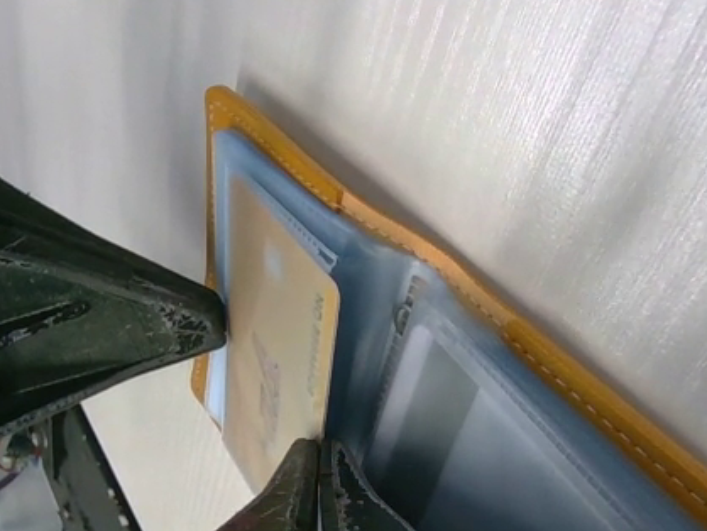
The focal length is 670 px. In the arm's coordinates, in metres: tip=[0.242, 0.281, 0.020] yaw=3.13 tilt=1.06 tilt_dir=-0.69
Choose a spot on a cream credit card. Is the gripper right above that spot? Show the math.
Cream credit card: at (283, 298)
Going straight down, the gripper lands at: (356, 442)
Gap right in the picture ~ -0.007 m
Gap up in the picture ~ 0.034 m
Picture right, in the arm's axes = (cos(yaw), sin(yaw)) = (cos(3.13), sin(3.13)) = (-1.000, 0.012)
Picture up, in the arm's axes = (-sin(yaw), cos(yaw)) = (-0.012, -1.000)
Move = gap right * picture right + gap up * picture up = -0.007 * (-1.000, 0.012) + 0.034 * (-0.012, -1.000) = (0.007, -0.034) m
Goal = tip + move = (0.242, 0.281) + (0.007, -0.034) = (0.249, 0.247) m
Distance to move = sqrt(0.007**2 + (-0.034)**2) = 0.035 m
Lined up (within 0.02 m)? 0.035 >= 0.02, so no
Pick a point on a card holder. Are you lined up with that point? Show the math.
Card holder: at (494, 442)
Going straight down, the gripper lands at: (356, 442)
Gap right in the picture ~ 0.050 m
Gap up in the picture ~ 0.021 m
Picture right, in the arm's axes = (cos(yaw), sin(yaw)) = (cos(3.13), sin(3.13)) = (-1.000, 0.012)
Picture up, in the arm's axes = (-sin(yaw), cos(yaw)) = (-0.012, -1.000)
Move = gap right * picture right + gap up * picture up = 0.050 * (-1.000, 0.012) + 0.021 * (-0.012, -1.000) = (-0.050, -0.020) m
Goal = tip + move = (0.242, 0.281) + (-0.050, -0.020) = (0.192, 0.261) m
Distance to move = sqrt((-0.050)**2 + (-0.020)**2) = 0.054 m
Lined up (within 0.02 m)? 0.054 >= 0.02, so no
